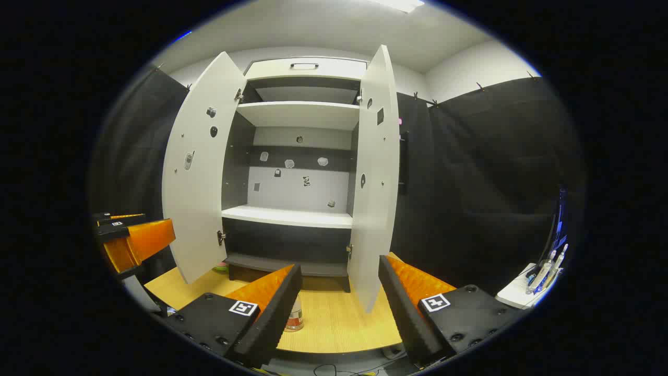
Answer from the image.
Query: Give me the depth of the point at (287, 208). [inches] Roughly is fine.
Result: 32
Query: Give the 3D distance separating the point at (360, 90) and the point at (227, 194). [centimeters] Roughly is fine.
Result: 68
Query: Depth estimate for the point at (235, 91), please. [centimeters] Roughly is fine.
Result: 40
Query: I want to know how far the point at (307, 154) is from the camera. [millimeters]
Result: 804
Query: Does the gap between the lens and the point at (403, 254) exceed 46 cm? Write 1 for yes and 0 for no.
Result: 1
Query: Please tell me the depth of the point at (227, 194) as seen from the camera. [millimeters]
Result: 550
